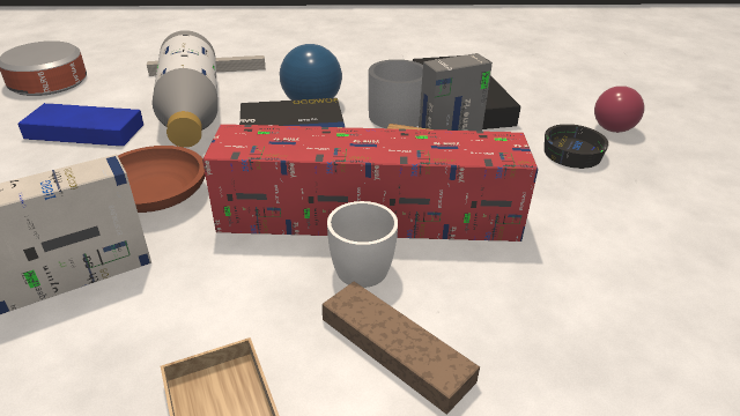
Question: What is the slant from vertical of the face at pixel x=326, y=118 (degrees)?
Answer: About 90°.

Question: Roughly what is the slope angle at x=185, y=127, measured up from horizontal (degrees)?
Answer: About 90°.

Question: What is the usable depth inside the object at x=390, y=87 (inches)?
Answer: About 2 inches.

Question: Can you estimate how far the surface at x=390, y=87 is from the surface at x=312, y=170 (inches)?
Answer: About 7 inches.

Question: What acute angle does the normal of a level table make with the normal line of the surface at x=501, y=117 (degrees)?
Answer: About 90°.

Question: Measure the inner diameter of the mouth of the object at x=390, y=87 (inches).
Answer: About 2 inches.

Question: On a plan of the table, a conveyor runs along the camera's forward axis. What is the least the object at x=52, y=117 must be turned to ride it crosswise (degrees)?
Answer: About 6°.

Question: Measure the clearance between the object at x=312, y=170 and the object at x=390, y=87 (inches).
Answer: About 5 inches.

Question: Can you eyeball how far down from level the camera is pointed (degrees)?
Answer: About 36°.

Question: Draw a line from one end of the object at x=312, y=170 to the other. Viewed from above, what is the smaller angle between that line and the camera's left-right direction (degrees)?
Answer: About 1°.

